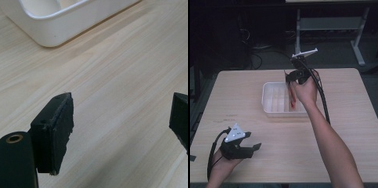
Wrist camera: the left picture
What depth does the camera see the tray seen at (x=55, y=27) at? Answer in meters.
0.197 m.
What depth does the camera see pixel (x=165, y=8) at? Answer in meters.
0.279 m.
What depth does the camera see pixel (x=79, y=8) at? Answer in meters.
0.201 m.
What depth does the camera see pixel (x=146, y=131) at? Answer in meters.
0.162 m.
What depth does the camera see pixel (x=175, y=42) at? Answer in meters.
0.230 m.
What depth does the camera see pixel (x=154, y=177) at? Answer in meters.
0.139 m.
